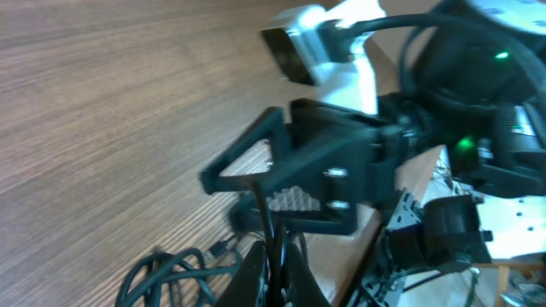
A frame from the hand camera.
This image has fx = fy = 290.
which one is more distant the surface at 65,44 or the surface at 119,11 the surface at 119,11
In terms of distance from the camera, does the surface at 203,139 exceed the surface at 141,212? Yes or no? yes
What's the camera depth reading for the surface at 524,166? 20.0 centimeters
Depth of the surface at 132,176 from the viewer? 33.3 centimeters
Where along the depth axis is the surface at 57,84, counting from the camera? 33.8 centimeters
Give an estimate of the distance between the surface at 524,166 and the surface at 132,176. 36.7 centimeters
